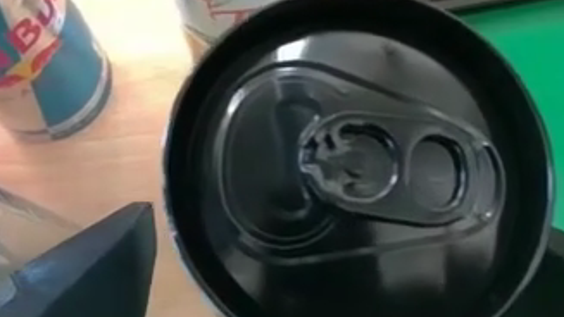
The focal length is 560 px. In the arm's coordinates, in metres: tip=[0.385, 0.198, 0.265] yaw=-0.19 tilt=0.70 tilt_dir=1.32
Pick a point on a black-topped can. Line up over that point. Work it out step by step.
Black-topped can: pixel (357, 167)
Spot straight below the gripper: (318, 228)
Gap right in the image ≈ 0.003 m
Gap up in the image ≈ 0.006 m
Image right, in the arm's axes = (cos(yaw), sin(yaw)) = (cos(-0.19), sin(-0.19)) = (0.982, -0.189)
Image up, in the arm's axes = (-sin(yaw), cos(yaw)) = (0.189, 0.982)
Move = gap right × image right + gap up × image up = 0.003 × (0.982, -0.189) + 0.006 × (0.189, 0.982) = (0.004, 0.005) m
Goal = tip + move = (0.385, 0.198) + (0.004, 0.005) = (0.389, 0.203) m
Length of the move = √(0.004² + 0.005²) = 0.006 m
Lined up already (within 0.02 m)? 0.006 < 0.02, so yes
